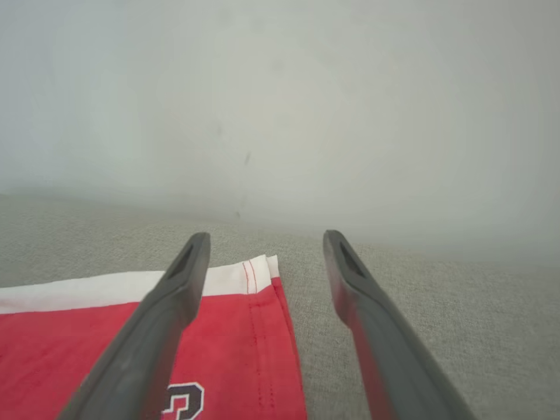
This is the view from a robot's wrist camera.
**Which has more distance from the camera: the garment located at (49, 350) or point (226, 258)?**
point (226, 258)

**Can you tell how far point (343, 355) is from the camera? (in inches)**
5.5 in

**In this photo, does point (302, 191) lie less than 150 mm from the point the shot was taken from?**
no

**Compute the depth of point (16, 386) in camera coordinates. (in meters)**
0.126 m

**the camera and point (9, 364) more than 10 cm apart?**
yes

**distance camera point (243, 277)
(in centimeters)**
19.4 cm

